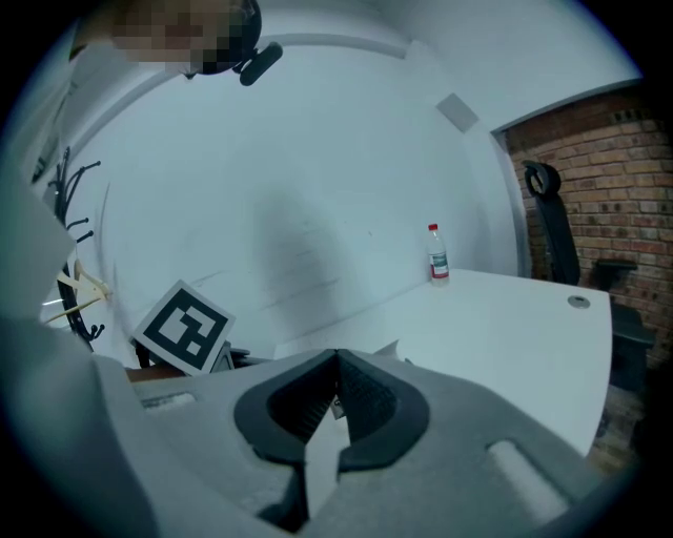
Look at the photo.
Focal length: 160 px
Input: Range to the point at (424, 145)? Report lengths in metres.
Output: 0.590 metres.
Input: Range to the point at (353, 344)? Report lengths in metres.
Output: 0.396 metres.
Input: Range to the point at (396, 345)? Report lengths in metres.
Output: 0.339 metres.
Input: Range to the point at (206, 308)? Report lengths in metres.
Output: 0.112 metres.
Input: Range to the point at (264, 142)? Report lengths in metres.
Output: 0.431 metres.
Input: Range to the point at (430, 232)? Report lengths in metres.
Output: 0.513 metres.
